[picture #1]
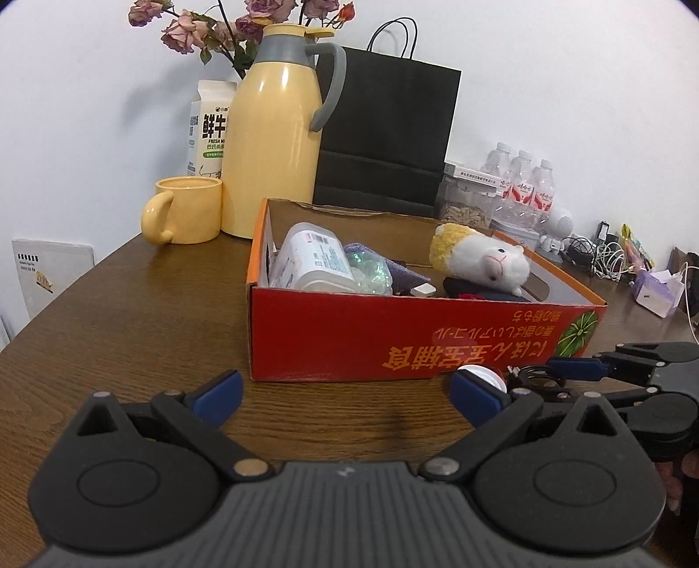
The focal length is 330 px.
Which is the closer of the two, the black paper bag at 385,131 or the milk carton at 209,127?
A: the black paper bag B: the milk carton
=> B
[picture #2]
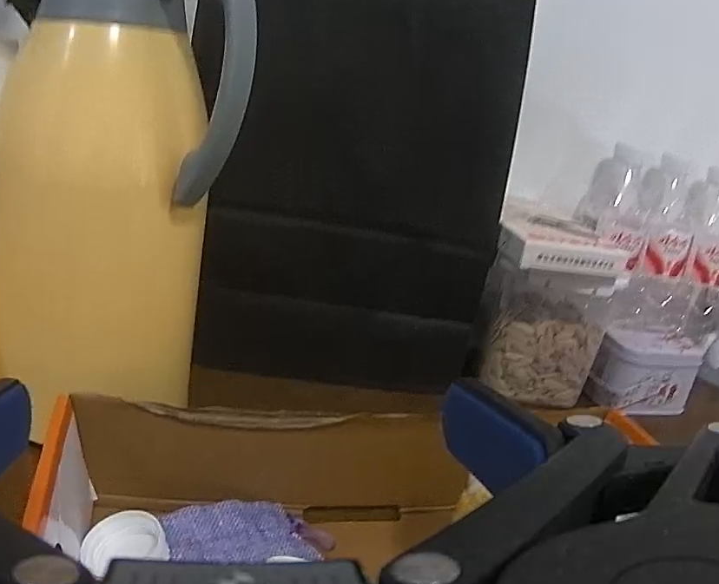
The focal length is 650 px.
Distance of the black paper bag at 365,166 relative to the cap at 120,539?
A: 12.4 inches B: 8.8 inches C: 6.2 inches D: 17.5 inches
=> A
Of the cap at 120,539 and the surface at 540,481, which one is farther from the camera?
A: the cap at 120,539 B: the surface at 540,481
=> A
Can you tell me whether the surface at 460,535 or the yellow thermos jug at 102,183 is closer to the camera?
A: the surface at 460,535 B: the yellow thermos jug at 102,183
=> A
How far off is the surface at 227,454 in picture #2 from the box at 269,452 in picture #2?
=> 0.9 inches.
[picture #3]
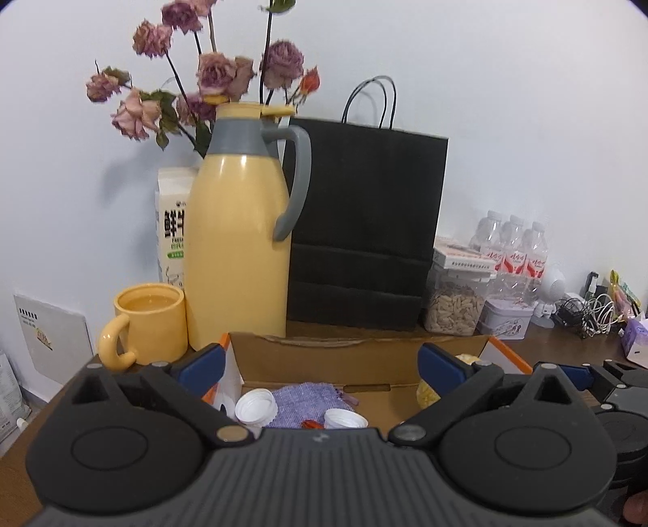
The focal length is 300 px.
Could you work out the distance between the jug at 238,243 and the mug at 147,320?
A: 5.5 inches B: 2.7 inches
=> A
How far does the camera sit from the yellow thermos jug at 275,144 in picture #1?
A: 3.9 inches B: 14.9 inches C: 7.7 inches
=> B
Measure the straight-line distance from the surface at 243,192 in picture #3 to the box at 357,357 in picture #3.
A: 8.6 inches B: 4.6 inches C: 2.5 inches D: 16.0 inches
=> A
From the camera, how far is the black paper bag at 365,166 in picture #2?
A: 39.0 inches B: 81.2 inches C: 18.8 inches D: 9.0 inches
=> C
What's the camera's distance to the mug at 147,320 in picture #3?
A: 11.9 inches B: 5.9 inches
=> A
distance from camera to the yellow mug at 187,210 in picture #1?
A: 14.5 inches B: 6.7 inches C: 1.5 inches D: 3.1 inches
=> A
